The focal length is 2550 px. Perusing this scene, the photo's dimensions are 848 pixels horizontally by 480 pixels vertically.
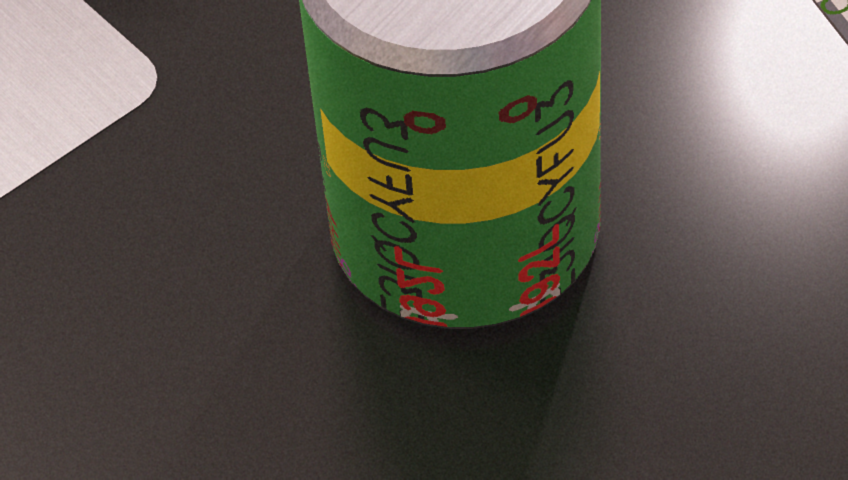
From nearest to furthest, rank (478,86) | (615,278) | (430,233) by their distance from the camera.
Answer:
(478,86)
(430,233)
(615,278)

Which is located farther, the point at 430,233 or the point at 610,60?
the point at 610,60

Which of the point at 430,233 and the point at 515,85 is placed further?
the point at 430,233

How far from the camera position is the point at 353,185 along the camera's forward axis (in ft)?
2.111

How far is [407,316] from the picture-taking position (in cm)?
67.5

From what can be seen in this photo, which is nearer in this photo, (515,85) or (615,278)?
(515,85)

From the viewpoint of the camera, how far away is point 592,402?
26.08 inches

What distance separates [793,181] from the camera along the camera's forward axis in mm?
704

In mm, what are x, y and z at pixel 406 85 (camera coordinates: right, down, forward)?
(-4, -36, 598)

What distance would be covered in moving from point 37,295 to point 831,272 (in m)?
0.215

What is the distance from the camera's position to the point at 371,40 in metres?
0.597

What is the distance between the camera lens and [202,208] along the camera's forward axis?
70.9cm

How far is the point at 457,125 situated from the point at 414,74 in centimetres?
2.0

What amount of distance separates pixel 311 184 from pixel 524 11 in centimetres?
13.2

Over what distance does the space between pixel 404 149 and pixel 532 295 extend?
0.235 feet

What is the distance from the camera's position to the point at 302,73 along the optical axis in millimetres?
737

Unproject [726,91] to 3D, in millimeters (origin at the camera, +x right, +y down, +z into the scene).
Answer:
(86, -42, 725)

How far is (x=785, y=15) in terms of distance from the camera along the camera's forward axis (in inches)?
29.18

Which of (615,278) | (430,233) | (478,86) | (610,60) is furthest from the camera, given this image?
(610,60)

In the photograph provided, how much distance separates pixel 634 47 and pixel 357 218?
0.407 feet

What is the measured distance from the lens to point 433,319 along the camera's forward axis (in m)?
0.672

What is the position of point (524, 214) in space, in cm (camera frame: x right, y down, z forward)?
(2.5, -0.6, 64.1)

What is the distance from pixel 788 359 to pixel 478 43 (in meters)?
0.135
